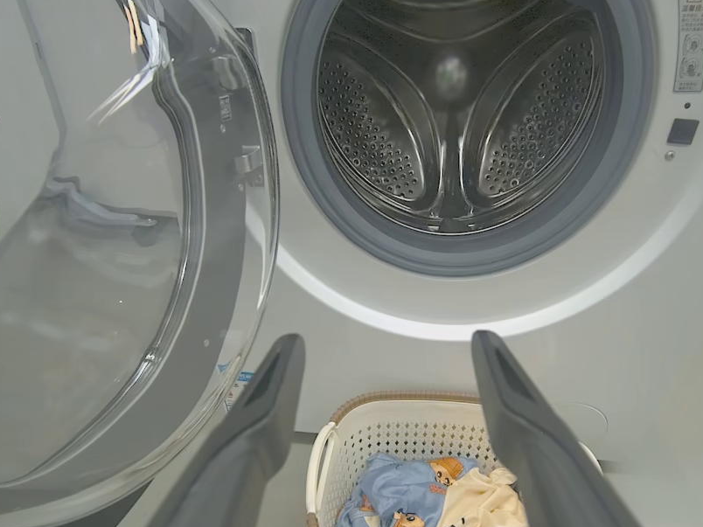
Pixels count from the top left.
Operator: Distance of point (608, 321) from the lens in cm? Say it as you would aloud.
Robot: forty-two centimetres
Operator: Point (551, 372) vs point (647, 230), which is nearer the lens?
Robot: point (647, 230)
Operator: Give me the depth of point (596, 120). Report lengths in cm. Say it as you would aloud.
Robot: thirty-six centimetres
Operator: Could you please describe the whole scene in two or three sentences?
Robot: A front-loading washing machine stands with its clear, round door swung open to the left, showing an empty metal drum. Below the opening is a cream basket holding blue and pale yellow fabric with cartoon designs. Two dark gripper fingers reach in from the bottom of the view.
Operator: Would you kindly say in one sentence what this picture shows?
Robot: A gripper is positioned in front of an open front-loading washing machine, with a cream basket of laundry below it.
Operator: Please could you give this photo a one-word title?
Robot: Laundry
Operator: What's the additional depth of the cream basket seen at (397, 426) compared with point (493, 525) in cm? Say it as you would aloud.
Robot: eight centimetres
